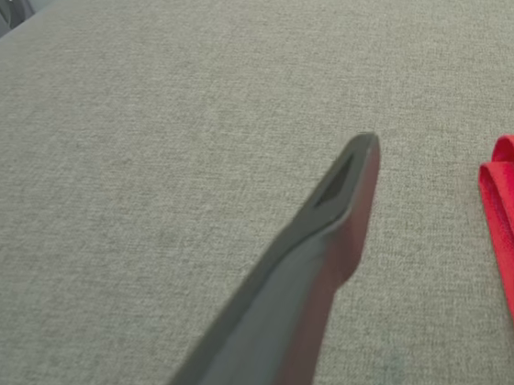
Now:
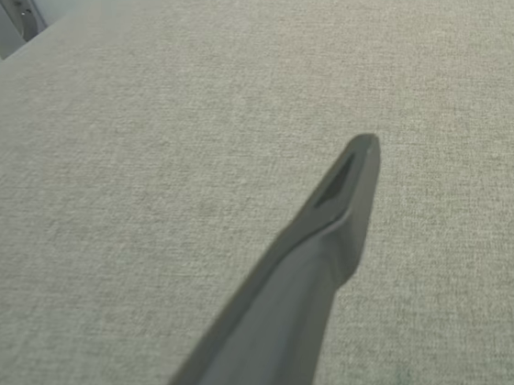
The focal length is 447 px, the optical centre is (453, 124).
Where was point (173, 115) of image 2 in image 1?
[139, 128]
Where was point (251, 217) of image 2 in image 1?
[214, 249]
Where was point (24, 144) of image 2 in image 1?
out of view
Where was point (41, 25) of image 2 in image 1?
[28, 12]
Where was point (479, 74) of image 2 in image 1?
[470, 92]
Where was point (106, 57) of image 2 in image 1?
[76, 60]
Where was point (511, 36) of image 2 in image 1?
[506, 49]
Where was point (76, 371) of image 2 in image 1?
out of view
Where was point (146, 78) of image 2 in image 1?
[115, 85]
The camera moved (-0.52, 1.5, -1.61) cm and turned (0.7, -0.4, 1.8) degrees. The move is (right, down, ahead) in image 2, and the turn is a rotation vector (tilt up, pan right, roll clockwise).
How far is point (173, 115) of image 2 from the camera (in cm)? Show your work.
Match in image 1: (139, 128)
Lens distortion: too large to triangulate
Depth by eye ~ 24.0 cm
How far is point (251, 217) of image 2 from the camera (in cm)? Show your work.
Match in image 1: (214, 249)
Lens distortion: small
With the camera's turn undone = (214, 249) rotated by (-0.7, 0.4, -1.8) degrees = (221, 262)
Shift in y = 262 - 217 = 45 px
Pixels from centre = 262 - 124 = 138 px
Depth = (focal length * move down - pixels from centre * move ahead) / shift = (447 * 1.5 - 138 * (-1.61)) / 45 = (670.5 - (-222.18)) / 45 = 892.68 / 45 = 19.8 cm
